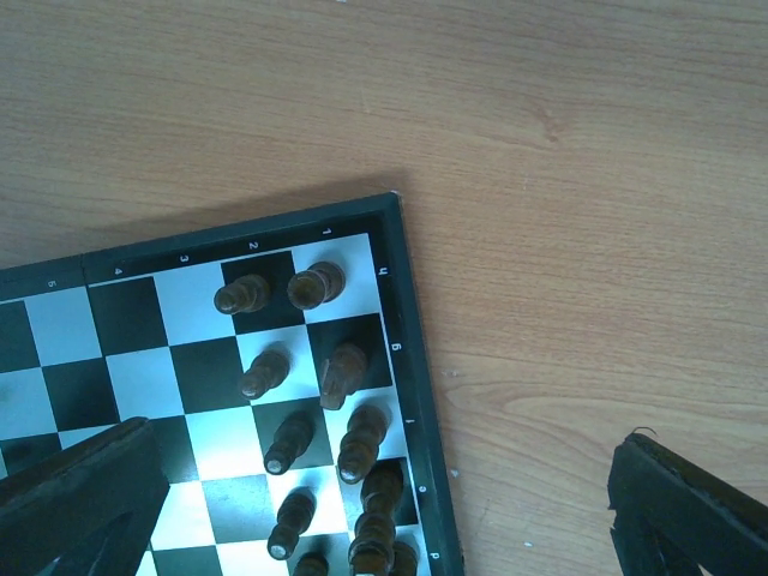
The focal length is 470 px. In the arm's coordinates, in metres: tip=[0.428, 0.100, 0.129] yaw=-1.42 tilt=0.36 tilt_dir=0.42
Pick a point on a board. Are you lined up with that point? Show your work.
Board: pixel (115, 335)
Going straight down, the gripper lands at: (415, 345)
Gap right in the image: about -0.132 m
Gap up in the image: about 0.000 m
Image right, in the arm's axes = (cos(yaw), sin(yaw)) = (cos(-1.42), sin(-1.42)) = (0.150, -0.989)
Image up, in the arm's axes = (-sin(yaw), cos(yaw)) = (0.989, 0.150)
Move = gap right * image right + gap up * image up = -0.132 * (0.150, -0.989) + 0.000 * (0.989, 0.150) = (-0.020, 0.131) m
New position = tip + move = (0.428, 0.100) + (-0.020, 0.131) = (0.408, 0.231) m
Distance to move = sqrt((-0.020)^2 + 0.131^2) = 0.133 m
Lined up (within 0.02 m)? 0.133 >= 0.02, so no
